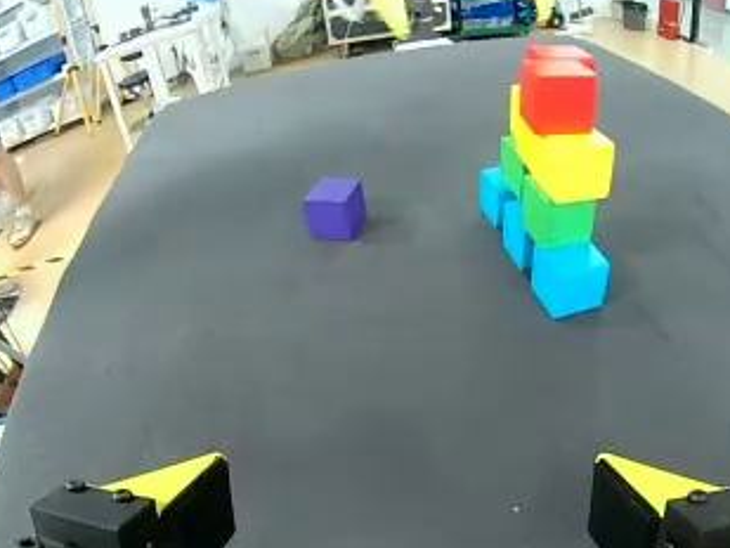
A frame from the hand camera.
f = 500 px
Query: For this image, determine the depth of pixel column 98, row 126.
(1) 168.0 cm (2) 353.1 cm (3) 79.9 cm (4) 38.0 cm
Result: 2
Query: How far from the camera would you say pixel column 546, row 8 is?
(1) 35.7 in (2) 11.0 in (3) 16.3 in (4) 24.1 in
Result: 2
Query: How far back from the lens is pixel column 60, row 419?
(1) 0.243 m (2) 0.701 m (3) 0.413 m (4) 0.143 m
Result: 1
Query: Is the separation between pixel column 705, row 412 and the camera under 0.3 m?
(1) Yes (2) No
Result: 1
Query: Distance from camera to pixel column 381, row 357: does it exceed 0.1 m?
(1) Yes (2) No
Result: 1
